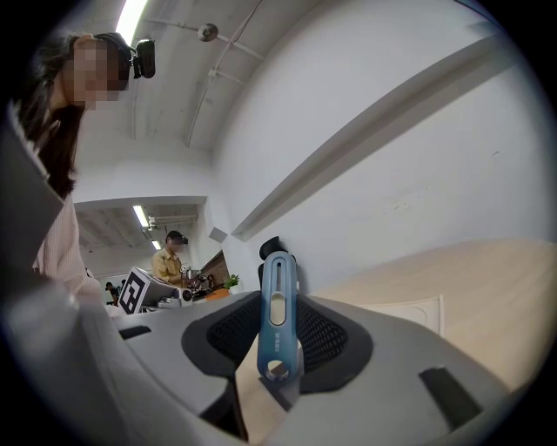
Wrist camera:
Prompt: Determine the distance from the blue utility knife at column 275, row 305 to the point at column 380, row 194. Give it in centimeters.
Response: 76.1

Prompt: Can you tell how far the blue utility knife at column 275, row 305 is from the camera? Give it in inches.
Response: 4.1

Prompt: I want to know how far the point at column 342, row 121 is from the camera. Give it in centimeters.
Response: 54.9

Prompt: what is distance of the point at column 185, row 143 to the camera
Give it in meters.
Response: 1.715

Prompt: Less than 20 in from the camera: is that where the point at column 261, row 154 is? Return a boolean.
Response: false

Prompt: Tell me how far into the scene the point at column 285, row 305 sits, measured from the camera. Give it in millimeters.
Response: 102

